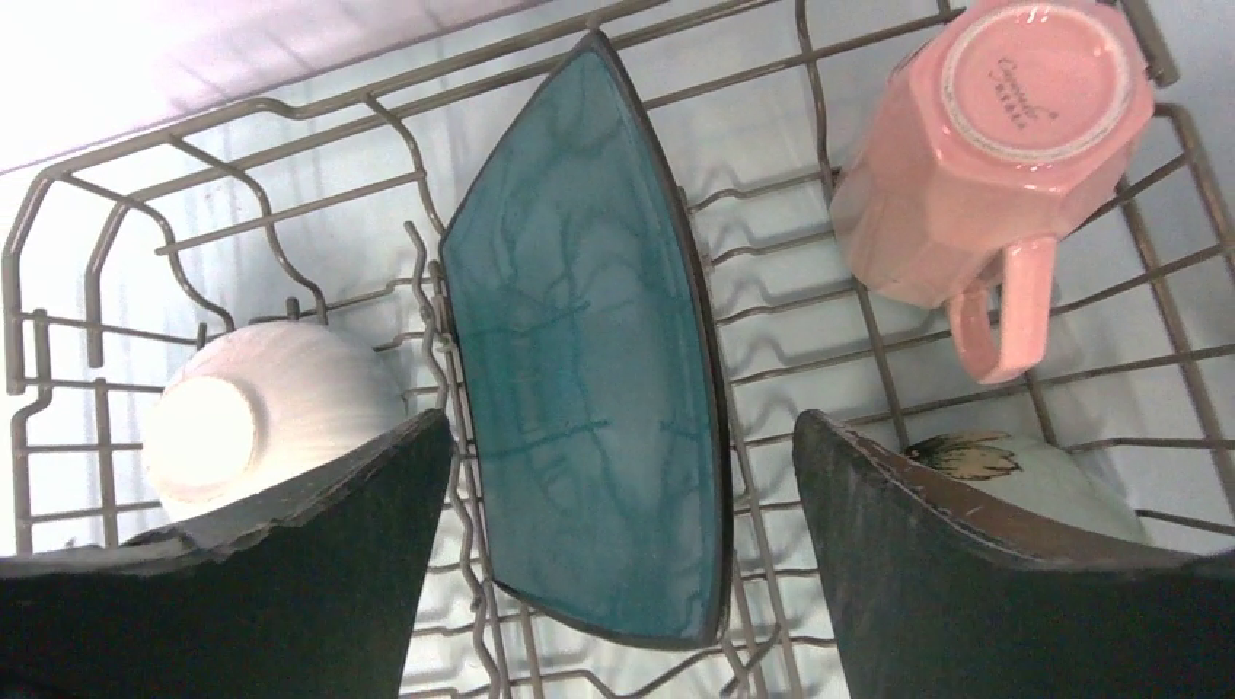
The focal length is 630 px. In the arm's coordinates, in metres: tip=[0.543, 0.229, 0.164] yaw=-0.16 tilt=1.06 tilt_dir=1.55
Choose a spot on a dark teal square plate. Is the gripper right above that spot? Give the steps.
Dark teal square plate: pixel (583, 364)
Going straight down, the gripper lands at: (639, 428)
Offset right in the picture ~ -0.020 m
Offset up in the picture ~ 0.020 m
Picture right, in the arm's axes = (cos(yaw), sin(yaw)) = (cos(-0.16), sin(-0.16)) = (0.987, -0.159)
Picture up, in the arm's axes = (-sin(yaw), cos(yaw)) = (0.159, 0.987)
Move = offset right * picture right + offset up * picture up = -0.020 * (0.987, -0.159) + 0.020 * (0.159, 0.987) = (-0.017, 0.023) m
Target = tip + move = (0.543, 0.229) + (-0.017, 0.023) = (0.526, 0.252) m
Length of the move = sqrt((-0.017)**2 + 0.023**2) = 0.029 m
Lined up (within 0.02 m)? 0.029 >= 0.02, so no
